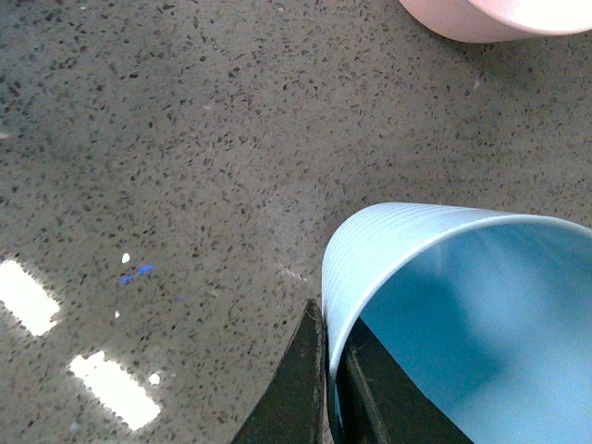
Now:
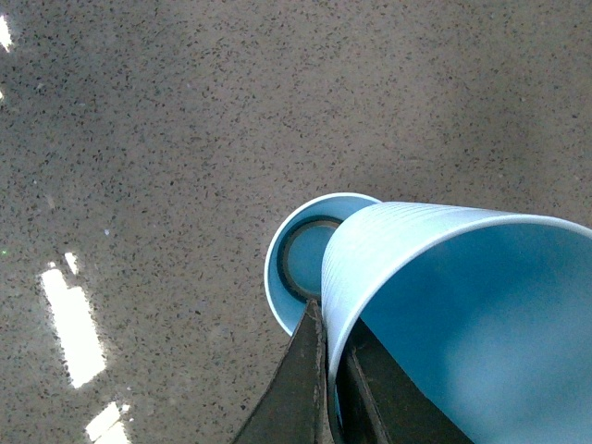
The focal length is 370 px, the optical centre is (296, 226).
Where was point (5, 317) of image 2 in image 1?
out of view
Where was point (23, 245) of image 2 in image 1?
out of view
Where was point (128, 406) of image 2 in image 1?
out of view
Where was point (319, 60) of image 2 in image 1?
out of view
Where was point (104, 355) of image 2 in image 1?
out of view
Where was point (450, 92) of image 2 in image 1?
out of view
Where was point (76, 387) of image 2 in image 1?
out of view
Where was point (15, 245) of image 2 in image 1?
out of view
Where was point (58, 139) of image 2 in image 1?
out of view
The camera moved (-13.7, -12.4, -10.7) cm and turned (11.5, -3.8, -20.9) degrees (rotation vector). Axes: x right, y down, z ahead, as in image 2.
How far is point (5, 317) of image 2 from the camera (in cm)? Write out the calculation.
Match in image 1: out of view, so can't triangulate
Depth by eye: about 23.0 cm
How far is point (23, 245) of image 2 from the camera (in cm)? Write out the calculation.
Match in image 1: out of view, so can't triangulate
Depth by eye: about 23.1 cm
